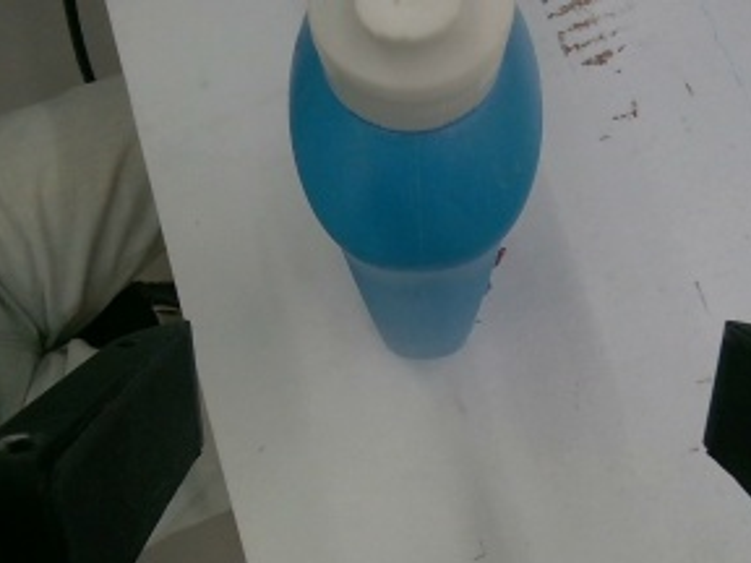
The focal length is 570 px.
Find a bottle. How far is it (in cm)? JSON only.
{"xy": [415, 74], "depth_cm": 8.1}
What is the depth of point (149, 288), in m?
0.552
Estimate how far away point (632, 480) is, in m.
0.251
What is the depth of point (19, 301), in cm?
44.2
